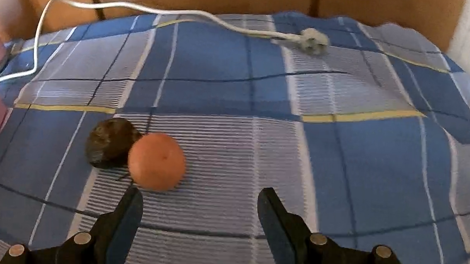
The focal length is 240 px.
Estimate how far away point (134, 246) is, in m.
0.142
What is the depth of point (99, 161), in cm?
17.3
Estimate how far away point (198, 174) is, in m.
0.177
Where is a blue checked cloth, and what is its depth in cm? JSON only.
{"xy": [375, 139], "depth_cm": 17.2}
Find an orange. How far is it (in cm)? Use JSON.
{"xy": [156, 159], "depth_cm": 15.2}
